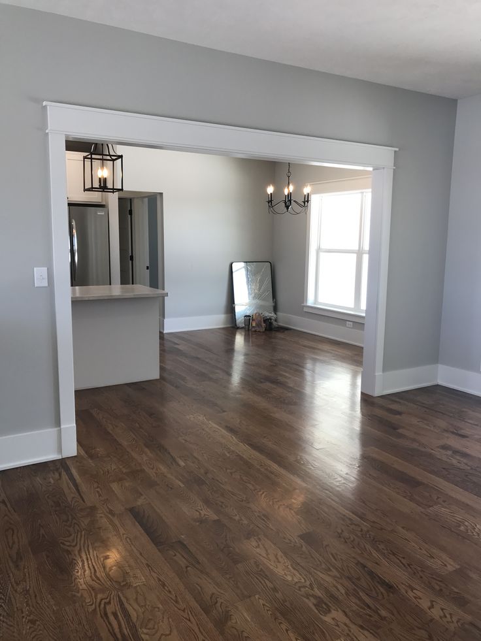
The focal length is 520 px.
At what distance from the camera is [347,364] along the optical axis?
5.94m

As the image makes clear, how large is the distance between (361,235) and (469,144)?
89.6 inches

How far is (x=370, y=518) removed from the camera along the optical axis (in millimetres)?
2689

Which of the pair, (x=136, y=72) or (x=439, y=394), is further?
(x=439, y=394)

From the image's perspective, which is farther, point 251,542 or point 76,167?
point 76,167

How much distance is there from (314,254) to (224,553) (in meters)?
5.76

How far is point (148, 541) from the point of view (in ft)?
8.06

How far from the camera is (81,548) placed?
240 cm

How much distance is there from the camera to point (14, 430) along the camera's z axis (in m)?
3.24

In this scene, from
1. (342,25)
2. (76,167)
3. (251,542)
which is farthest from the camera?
(76,167)

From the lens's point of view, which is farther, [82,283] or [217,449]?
[82,283]

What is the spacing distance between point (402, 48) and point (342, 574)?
3255mm

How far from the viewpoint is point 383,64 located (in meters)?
3.81

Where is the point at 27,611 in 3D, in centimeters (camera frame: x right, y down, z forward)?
(-83, 113, 201)

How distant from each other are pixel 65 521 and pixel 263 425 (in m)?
1.73

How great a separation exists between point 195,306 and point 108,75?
15.7 ft

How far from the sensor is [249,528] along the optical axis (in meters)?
2.58

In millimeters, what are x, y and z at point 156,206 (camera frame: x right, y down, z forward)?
(-1236, -1673, 7602)

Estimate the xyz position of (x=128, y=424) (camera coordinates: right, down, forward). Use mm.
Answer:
(-862, 799, 3973)

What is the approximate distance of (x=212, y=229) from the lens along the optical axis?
7.78m

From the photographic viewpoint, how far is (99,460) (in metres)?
3.33

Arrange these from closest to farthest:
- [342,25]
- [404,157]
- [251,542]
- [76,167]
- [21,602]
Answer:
[21,602] < [251,542] < [342,25] < [404,157] < [76,167]

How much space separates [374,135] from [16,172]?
2860 millimetres
